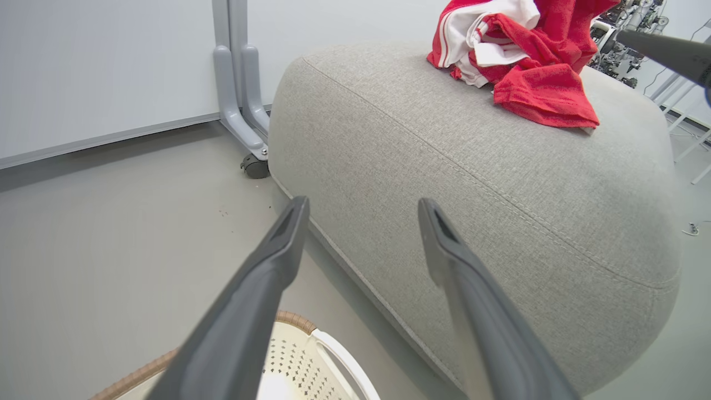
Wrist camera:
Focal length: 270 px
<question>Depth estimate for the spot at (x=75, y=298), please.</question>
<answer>38.0 centimetres</answer>
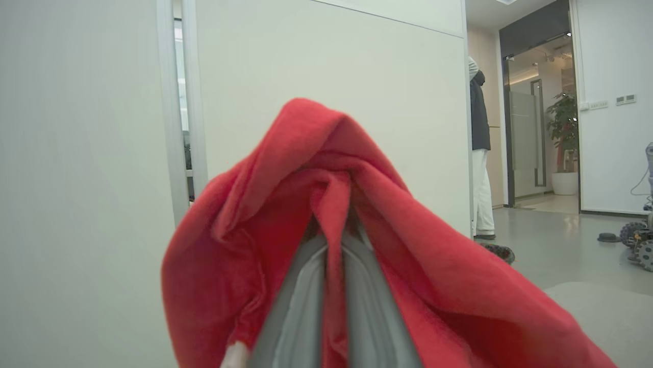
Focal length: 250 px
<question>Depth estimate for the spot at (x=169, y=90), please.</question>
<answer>58.5 centimetres</answer>
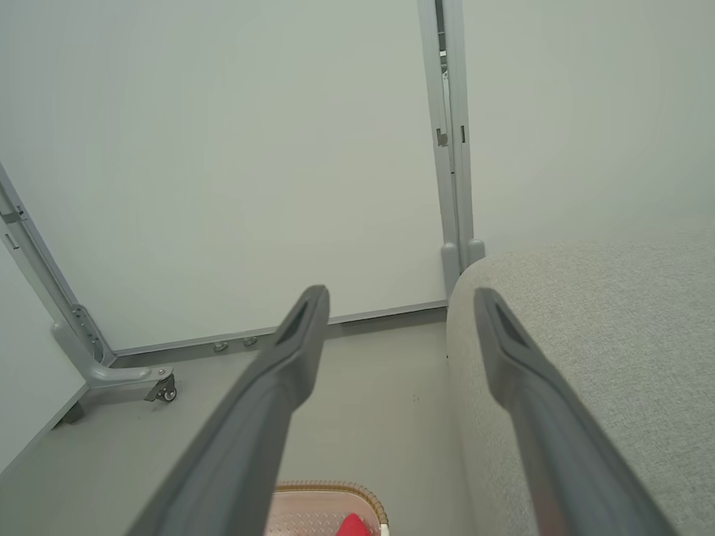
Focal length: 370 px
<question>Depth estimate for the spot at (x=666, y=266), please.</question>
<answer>37.6 centimetres</answer>
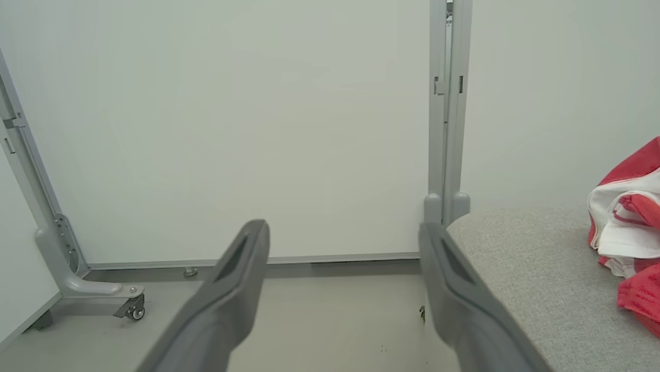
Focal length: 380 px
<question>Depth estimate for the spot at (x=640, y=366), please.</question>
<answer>26.5 centimetres</answer>
